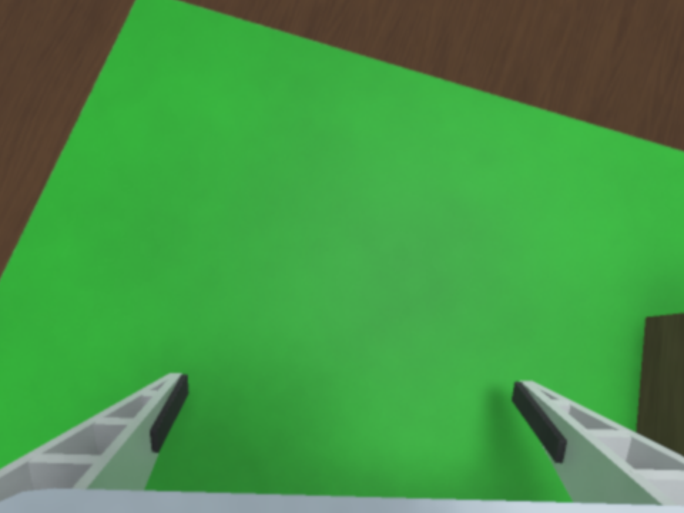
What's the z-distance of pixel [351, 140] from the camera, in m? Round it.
approximately 0.18 metres
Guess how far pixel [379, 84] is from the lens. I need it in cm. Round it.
approximately 18 centimetres
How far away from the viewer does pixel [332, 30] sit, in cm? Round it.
approximately 103 centimetres
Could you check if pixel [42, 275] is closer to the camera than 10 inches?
yes
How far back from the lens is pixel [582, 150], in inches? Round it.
approximately 7 inches
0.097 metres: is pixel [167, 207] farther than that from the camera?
yes
